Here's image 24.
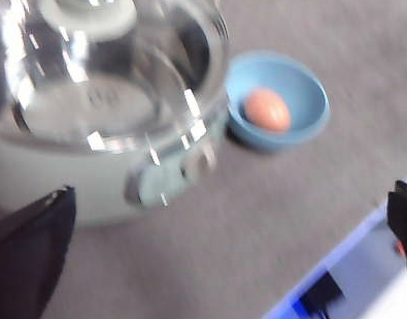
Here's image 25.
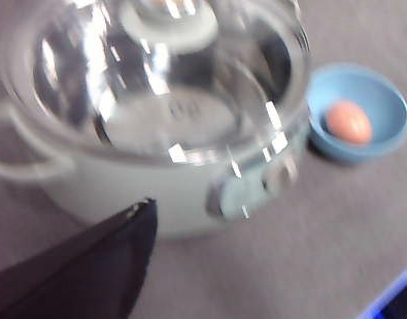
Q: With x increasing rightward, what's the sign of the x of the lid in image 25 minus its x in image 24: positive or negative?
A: positive
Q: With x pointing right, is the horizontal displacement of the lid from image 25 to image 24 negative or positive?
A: negative
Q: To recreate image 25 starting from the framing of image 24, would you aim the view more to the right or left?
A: left
